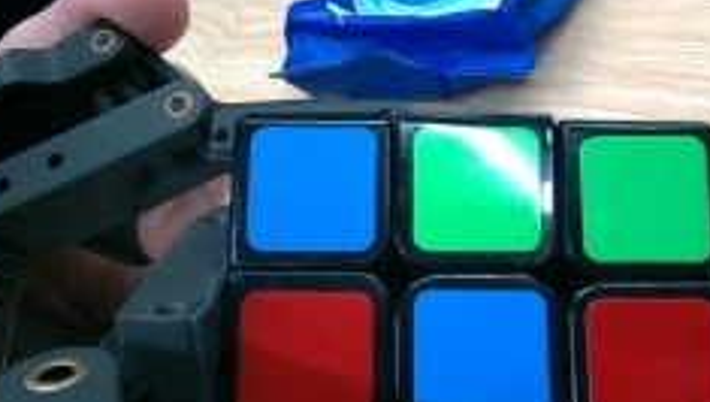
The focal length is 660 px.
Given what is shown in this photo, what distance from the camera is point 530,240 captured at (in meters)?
0.08

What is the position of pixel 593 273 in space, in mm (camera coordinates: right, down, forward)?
(29, 9, 77)

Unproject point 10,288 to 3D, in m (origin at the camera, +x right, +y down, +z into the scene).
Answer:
(-0.062, 0.016, 0.123)

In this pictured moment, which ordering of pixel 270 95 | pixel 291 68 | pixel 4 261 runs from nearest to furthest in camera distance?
pixel 4 261 < pixel 291 68 < pixel 270 95

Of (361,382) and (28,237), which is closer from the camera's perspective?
(361,382)

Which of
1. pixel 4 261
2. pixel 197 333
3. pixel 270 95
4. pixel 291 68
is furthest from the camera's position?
pixel 270 95

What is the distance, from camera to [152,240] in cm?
13.0

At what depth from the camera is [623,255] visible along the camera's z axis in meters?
0.08

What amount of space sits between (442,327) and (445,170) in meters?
0.02

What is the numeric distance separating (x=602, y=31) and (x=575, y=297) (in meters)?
0.22

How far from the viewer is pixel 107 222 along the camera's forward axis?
123 millimetres

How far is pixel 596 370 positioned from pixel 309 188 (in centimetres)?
4.1

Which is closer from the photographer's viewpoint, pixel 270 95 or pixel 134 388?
pixel 134 388

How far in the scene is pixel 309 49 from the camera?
29.6 centimetres

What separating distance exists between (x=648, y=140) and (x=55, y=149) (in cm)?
9.6

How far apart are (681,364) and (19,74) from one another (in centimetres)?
11.6

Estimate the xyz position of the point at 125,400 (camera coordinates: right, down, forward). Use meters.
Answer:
(-0.024, 0.021, 0.071)

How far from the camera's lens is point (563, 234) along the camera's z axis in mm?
78

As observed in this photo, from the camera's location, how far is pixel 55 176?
0.12 meters

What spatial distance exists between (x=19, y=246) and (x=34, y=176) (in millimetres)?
15

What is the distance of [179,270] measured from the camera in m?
0.08

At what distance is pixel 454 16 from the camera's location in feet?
0.81

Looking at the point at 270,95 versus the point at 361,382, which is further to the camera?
the point at 270,95
